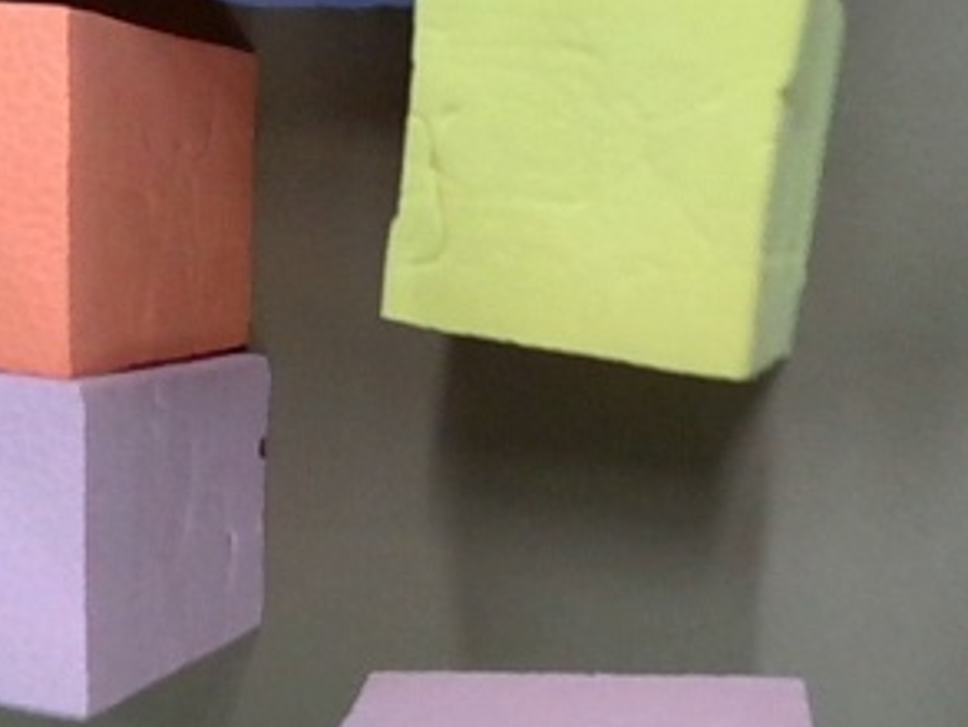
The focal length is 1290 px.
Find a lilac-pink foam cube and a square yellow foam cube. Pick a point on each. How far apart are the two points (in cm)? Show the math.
Lilac-pink foam cube: pixel (34, 543), depth ≈ 21.3 cm
Square yellow foam cube: pixel (622, 77), depth ≈ 18.2 cm
Gap in the image plane ≈ 12.0 cm
Depth gap = 21.3 - 18.2 = 3.1 cm
Straight-line distance = √(gap in the image plane² + depth gap²) = √(12.0² + 3.1²) = 12.4 cm
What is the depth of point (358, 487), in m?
0.266
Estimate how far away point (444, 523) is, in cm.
26.4
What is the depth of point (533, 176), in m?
0.187
